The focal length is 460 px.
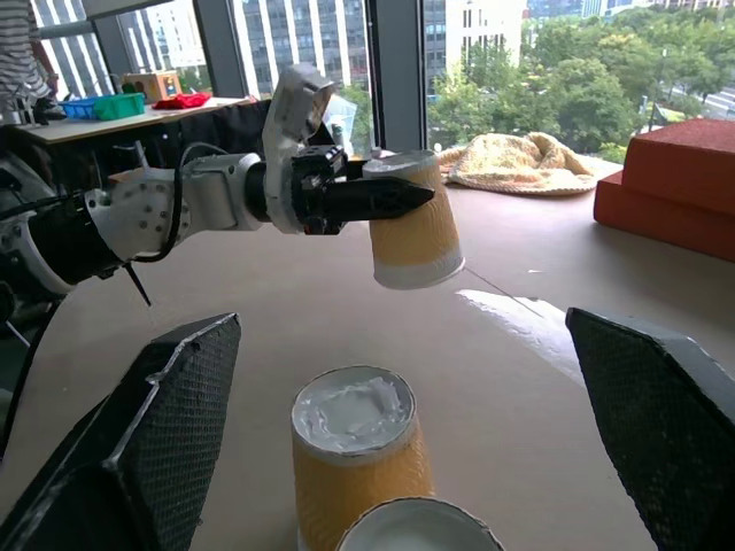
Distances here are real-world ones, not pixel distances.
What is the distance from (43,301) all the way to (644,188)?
54.2 cm

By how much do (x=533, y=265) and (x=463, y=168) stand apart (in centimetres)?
27.4

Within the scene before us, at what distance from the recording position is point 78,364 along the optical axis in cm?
37.8

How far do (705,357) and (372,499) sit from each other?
0.148 m

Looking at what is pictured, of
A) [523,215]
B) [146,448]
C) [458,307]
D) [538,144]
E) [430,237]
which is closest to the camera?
[146,448]

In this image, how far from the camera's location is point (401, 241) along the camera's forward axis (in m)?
0.326

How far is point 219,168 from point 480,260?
267 millimetres

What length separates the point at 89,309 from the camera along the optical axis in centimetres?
46.2

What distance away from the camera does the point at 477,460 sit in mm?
256

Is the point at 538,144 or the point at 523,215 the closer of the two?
the point at 523,215

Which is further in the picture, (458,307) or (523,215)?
(523,215)

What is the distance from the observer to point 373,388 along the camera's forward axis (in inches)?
8.19

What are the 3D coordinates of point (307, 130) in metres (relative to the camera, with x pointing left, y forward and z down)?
(0.038, 0.328, -0.105)

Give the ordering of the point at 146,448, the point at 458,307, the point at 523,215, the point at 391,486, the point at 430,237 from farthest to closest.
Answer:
the point at 523,215 > the point at 458,307 > the point at 430,237 > the point at 391,486 > the point at 146,448

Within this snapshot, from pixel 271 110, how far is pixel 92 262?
175 mm

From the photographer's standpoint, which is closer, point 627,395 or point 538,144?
point 627,395

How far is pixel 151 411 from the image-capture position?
6.3 cm

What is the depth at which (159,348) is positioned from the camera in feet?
0.246

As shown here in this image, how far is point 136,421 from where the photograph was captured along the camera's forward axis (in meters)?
0.061

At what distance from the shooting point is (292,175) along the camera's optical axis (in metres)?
0.325

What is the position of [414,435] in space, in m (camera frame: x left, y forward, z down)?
(-0.023, 0.192, 0.068)

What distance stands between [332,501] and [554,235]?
40.2 centimetres

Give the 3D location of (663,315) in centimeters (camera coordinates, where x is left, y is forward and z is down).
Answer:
(-23.8, 35.1, 3.1)
